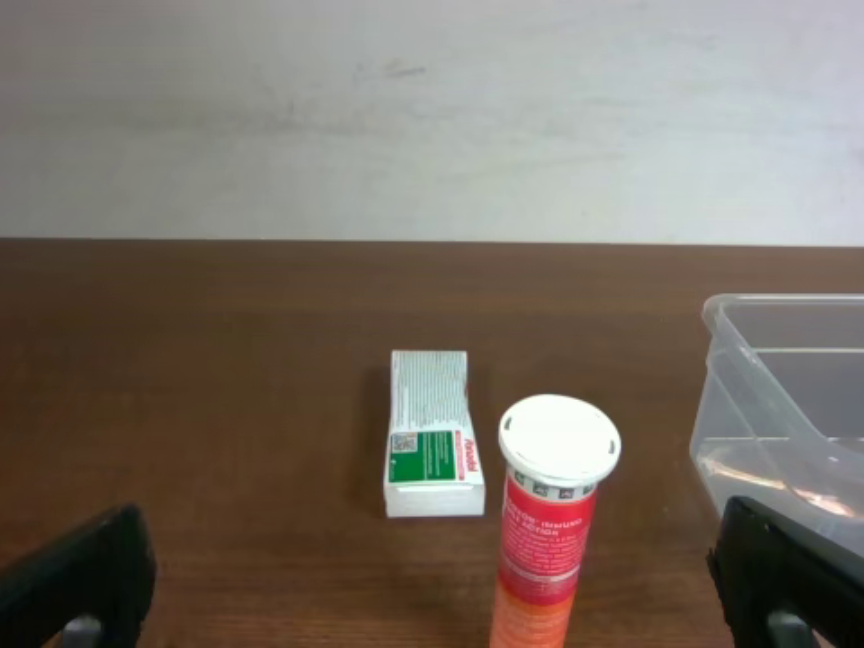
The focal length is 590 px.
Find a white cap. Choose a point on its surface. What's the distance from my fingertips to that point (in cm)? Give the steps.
Where the fingertips would meet: pixel (432, 532), depth ≈ 9.5 cm
White cap: pixel (558, 438), depth ≈ 16.2 cm
Ahead = object depth - fingertip depth = 16.2 - 9.5 = 6.7 cm
Right of the fingertips ≈ 3.4 cm
Down from the fingertips ≈ -0.2 cm
Distance = √(ahead² + right² + down²) = √(6.7² + 3.4² + (-0.2)²) = 7.5 cm
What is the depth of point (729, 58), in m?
0.533
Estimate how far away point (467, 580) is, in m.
0.277
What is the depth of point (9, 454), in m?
0.346
